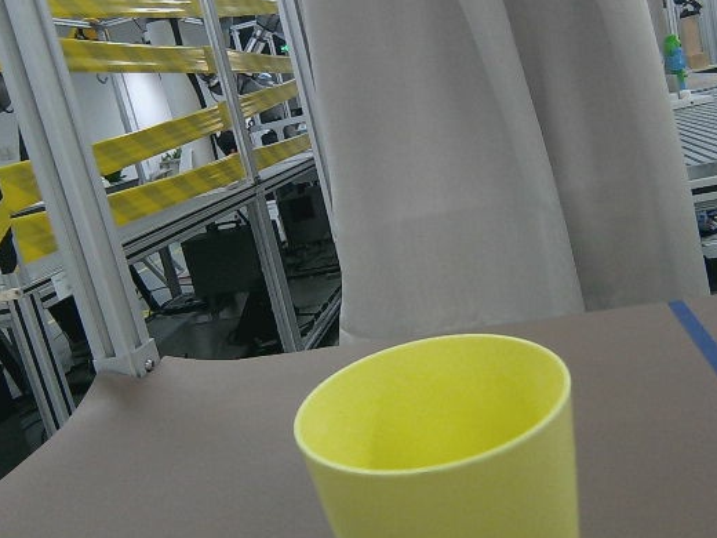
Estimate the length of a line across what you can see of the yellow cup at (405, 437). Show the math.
Real size ≈ 7.3 cm
Opposite edges: (295, 437), (572, 437)
Size in pixels = 572 - 295 = 277 px
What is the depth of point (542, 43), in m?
0.937
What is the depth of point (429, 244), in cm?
100.9
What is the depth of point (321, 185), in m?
1.062
